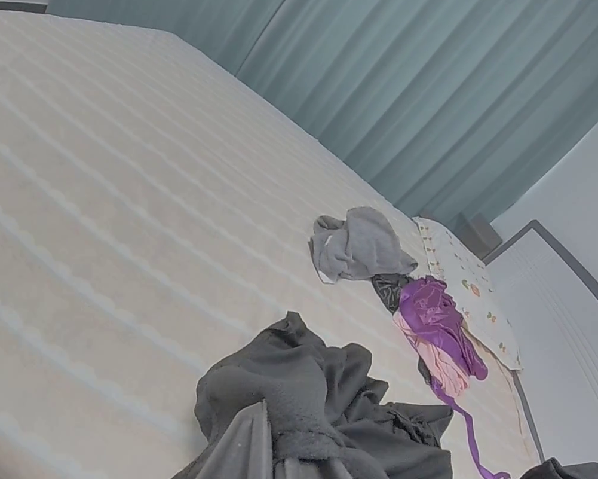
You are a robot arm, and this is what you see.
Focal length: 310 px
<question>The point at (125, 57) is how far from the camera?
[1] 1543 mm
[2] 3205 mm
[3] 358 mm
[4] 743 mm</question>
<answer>4</answer>
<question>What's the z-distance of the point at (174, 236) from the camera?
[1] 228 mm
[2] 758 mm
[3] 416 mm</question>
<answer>3</answer>
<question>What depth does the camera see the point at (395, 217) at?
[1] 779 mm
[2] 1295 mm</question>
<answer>2</answer>
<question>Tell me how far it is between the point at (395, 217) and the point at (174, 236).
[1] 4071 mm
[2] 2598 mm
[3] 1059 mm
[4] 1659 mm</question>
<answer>3</answer>
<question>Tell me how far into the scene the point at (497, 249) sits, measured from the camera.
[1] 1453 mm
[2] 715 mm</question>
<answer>1</answer>
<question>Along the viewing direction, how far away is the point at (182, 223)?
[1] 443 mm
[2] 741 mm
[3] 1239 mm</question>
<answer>1</answer>
